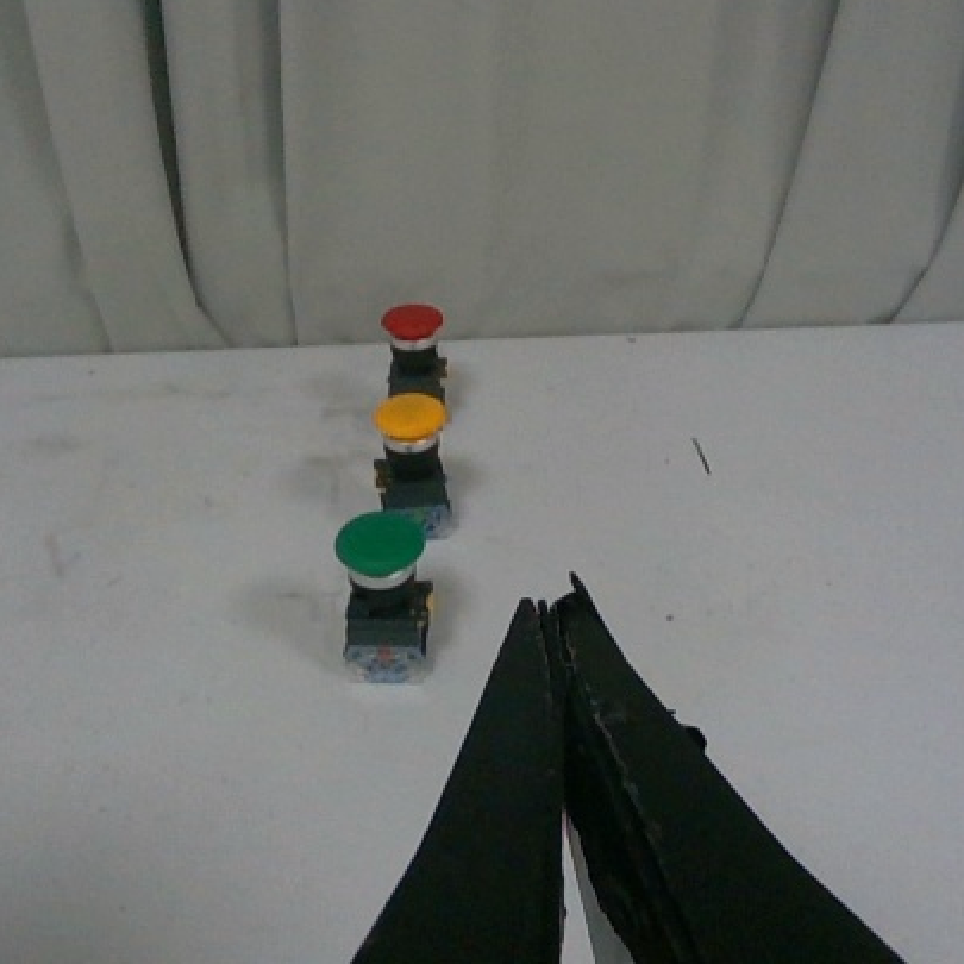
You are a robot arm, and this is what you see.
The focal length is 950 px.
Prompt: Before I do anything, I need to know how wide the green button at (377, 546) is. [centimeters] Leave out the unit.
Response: 3.7

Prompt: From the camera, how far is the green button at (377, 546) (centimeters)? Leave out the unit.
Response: 39.9

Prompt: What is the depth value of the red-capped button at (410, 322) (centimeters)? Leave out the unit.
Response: 57.8

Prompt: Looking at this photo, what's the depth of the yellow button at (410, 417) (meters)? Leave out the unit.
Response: 0.480

